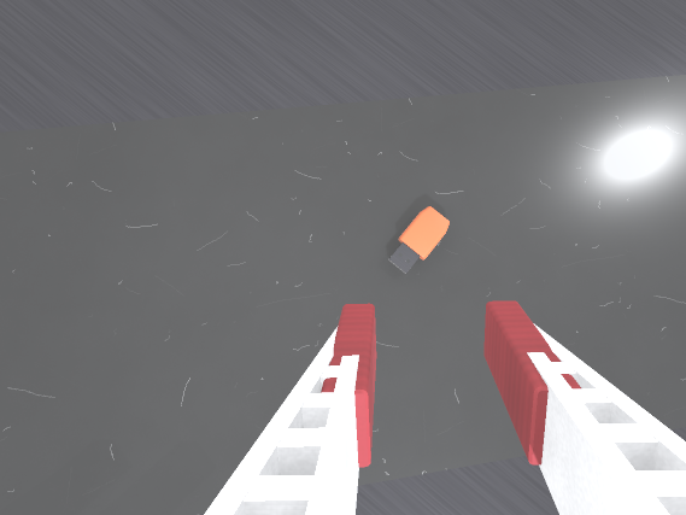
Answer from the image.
Q: In gripper-forward terms, how far away is the USB stick at (x=420, y=238) from the tips? (Unit: centimetres) Reply in plain English.
A: Roughly 10.2 cm.
Q: how far sideways is the surface at (x=562, y=163) from the tool tip
(Unit: centimetres) Reply in plain English.
A: Best guess: 9.2 cm right.
Q: How much more forward travel do the fingers need to be level with the surface at (x=562, y=163)? (Unit: centimetres) Reply in plain English.
A: 13.6 cm or so.
Q: Q: how far are the fingertips from the surface at (x=351, y=211)? (Unit: centimetres) Reply in plain English.
A: I'd put it at 11.8 cm.
